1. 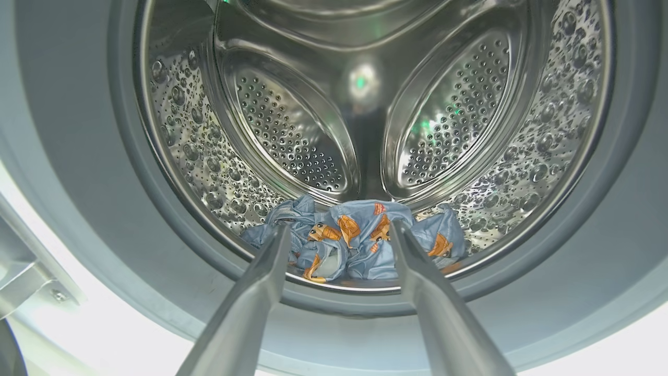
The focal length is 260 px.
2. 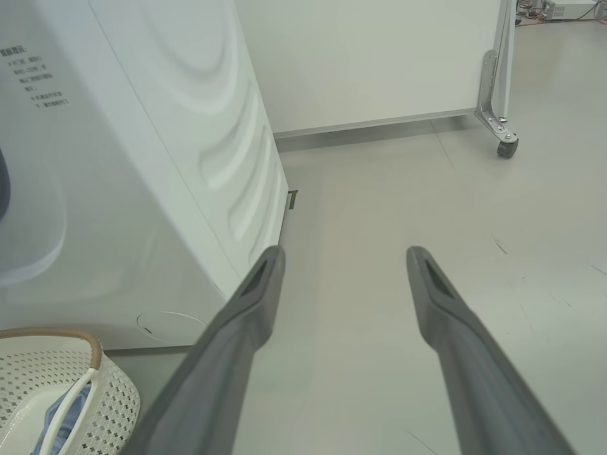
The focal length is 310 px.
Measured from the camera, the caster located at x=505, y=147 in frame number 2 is eighty-three centimetres away.
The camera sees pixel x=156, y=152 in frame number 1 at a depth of eighteen centimetres.
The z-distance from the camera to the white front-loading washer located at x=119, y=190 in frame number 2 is thirty-three centimetres.
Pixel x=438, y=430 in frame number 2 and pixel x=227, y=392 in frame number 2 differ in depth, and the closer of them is pixel x=227, y=392 in frame number 2.
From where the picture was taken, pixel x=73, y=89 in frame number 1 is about eleven centimetres away.
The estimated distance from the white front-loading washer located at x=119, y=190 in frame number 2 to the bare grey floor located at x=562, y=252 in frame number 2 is seventy-four centimetres.
